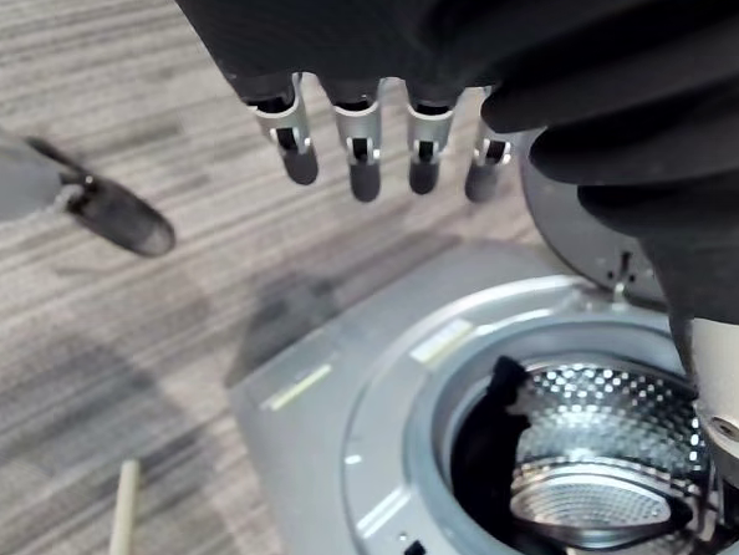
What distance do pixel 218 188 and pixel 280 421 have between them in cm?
34.7

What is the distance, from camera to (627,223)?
6.7cm

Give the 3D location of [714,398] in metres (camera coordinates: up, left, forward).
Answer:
(-0.037, -0.105, 0.108)

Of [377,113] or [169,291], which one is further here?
[169,291]

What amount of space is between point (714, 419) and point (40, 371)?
671mm

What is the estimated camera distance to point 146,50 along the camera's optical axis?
1.662 feet

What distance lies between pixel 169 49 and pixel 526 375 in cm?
64.2

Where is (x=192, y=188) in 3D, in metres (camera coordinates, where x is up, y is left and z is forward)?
(0.128, 0.254, 0.559)

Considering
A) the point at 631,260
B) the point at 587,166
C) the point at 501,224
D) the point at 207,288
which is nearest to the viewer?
the point at 587,166

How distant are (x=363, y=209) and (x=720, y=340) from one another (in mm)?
641

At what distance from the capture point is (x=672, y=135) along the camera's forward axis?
0.051 metres

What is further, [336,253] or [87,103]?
[336,253]

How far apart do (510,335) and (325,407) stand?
261 millimetres

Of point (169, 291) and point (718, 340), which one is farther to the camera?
point (169, 291)

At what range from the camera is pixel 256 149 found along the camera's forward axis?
592 mm

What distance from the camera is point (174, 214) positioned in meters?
0.554

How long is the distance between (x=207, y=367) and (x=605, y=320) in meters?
0.581

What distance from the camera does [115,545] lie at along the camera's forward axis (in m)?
0.444

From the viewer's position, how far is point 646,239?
0.066m

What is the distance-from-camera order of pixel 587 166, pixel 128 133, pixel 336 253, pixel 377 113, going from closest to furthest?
pixel 587 166, pixel 377 113, pixel 128 133, pixel 336 253

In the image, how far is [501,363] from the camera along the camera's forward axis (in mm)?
492

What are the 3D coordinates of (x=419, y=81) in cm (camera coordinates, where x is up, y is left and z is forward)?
(3.8, -1.0, 7.3)

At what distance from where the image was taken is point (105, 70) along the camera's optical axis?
0.490 meters
